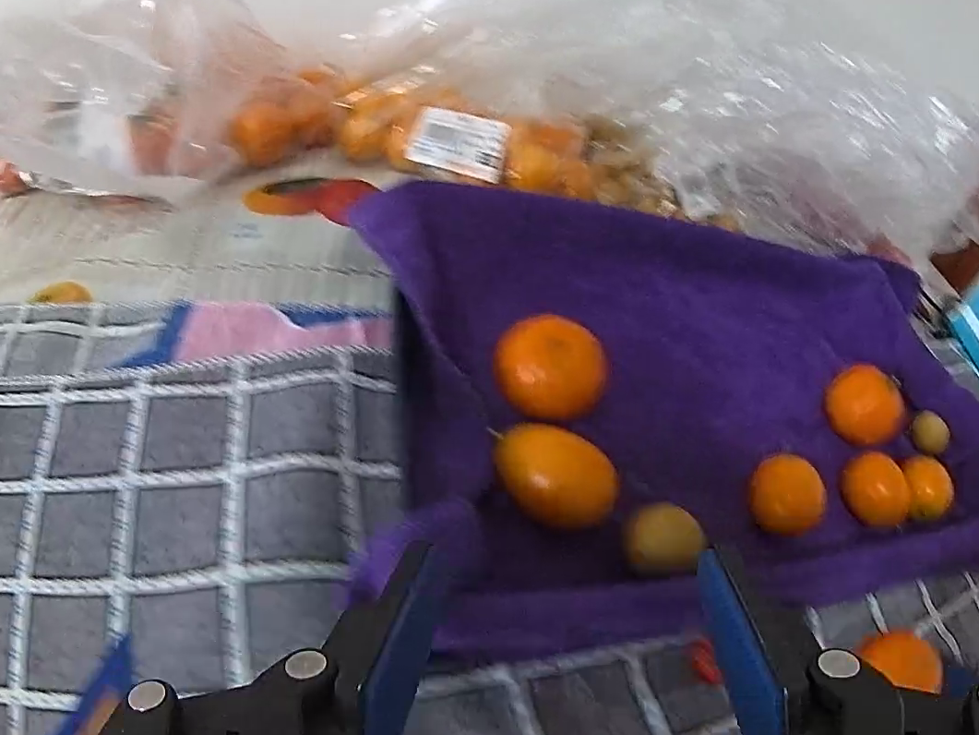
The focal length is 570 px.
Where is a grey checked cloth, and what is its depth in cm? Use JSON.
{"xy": [86, 508], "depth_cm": 13.7}
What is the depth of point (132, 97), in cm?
14.5
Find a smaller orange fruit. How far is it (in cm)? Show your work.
Location: (789, 495)
Endpoints: (787, 453), (787, 535)
Apparent size = 535 - 453 = 82 px
True size ≈ 3.4 cm
Distance from the camera = focal length · true size / apparent size = 570 · 3.4 / 82 = 23.6 cm
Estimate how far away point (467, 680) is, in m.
0.15
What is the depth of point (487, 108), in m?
0.30
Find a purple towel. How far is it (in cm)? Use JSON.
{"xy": [722, 332], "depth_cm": 30.0}
